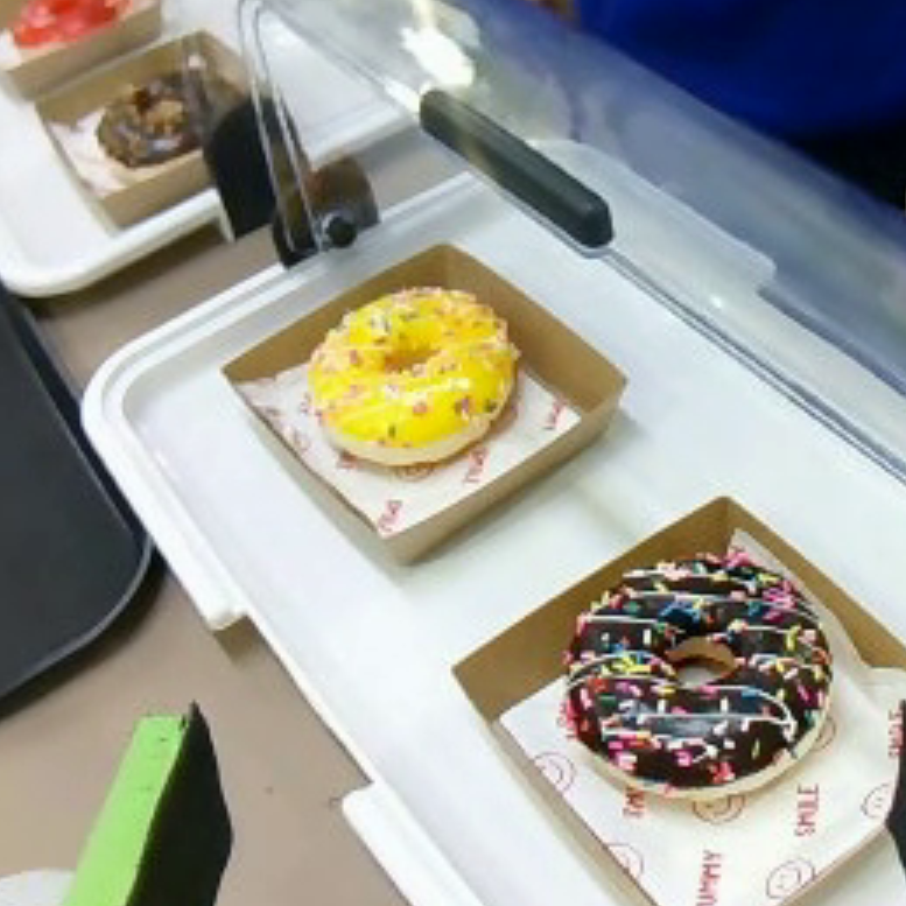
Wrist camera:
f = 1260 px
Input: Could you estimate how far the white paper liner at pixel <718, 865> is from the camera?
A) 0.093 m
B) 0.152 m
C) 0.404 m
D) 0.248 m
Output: C)
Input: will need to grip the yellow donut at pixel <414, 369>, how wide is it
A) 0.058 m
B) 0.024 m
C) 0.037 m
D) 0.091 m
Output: D)
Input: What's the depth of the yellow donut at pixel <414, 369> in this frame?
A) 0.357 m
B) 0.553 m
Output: B)
